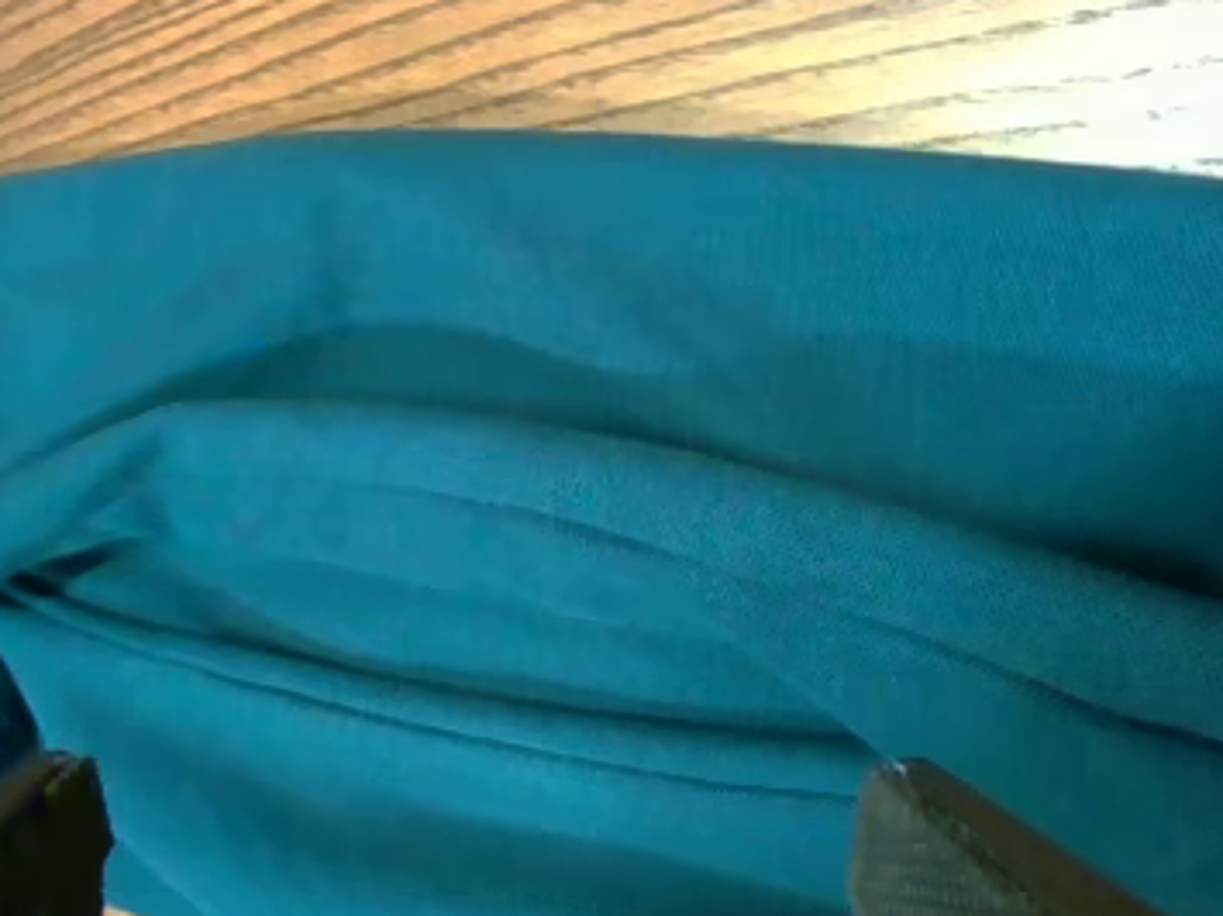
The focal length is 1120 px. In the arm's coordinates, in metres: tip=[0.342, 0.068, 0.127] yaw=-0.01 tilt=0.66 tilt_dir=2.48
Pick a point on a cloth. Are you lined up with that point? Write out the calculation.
Cloth: at (497, 494)
Going straight down, the gripper lands at: (819, 590)
Offset right in the image ≈ -0.063 m
Offset up in the image ≈ 0.012 m
Image right, in the arm's axes = (cos(yaw), sin(yaw)) = (cos(-0.01), sin(-0.01)) = (1.000, -0.010)
Image up, in the arm's axes = (-sin(yaw), cos(yaw)) = (0.010, 1.000)
Move = offset right × image right + offset up × image up = -0.063 × (1.000, -0.010) + 0.012 × (0.010, 1.000) = (-0.063, 0.013) m
Target = tip + move = (0.342, 0.068) + (-0.063, 0.013) = (0.279, 0.081) m
Distance to move = √((-0.063)² + 0.013²) = 0.064 m
Lined up (within 0.02 m)? 0.064 ≥ 0.02, so no
